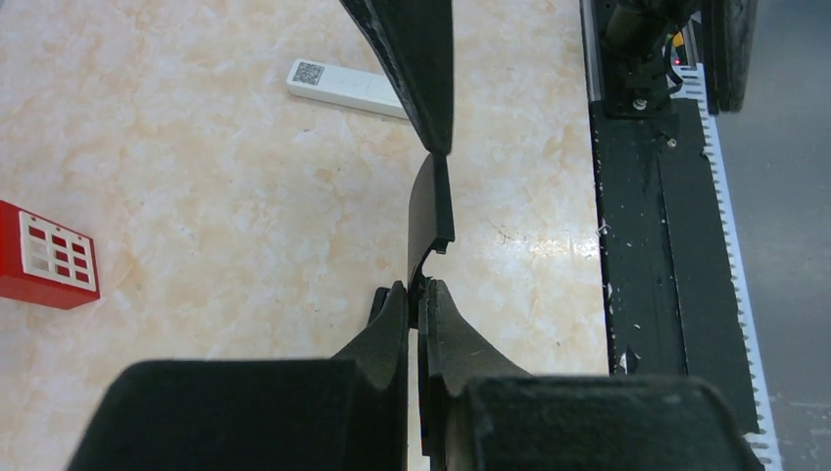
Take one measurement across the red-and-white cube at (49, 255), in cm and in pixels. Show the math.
True size ≈ 7.4 cm
Endpoints: (49, 220), (49, 305)
Apparent size = 305 - 220 = 85 px
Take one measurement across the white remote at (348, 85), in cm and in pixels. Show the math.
True size ≈ 3.9 cm
Endpoints: (345, 105), (352, 69)
Apparent size = √((352 - 345)² + (105 - 69)²) = 37 px
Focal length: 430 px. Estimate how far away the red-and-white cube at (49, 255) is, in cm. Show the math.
Depth = focal length × true size / apparent size = 430 × 7.4 / 85 = 37.4 cm
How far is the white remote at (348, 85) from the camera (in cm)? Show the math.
Depth = focal length × true size / apparent size = 430 × 3.9 / 37 = 45.3 cm
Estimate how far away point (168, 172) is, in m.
0.437
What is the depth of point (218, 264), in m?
0.404
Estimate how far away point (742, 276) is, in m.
0.393
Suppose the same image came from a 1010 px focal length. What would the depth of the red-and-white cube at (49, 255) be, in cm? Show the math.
Depth = focal length × true size / apparent size = 1010 × 7.4 / 85 = 87.9 cm
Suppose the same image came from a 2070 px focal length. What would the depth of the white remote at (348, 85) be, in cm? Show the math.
Depth = focal length × true size / apparent size = 2070 × 3.9 / 37 = 218.2 cm
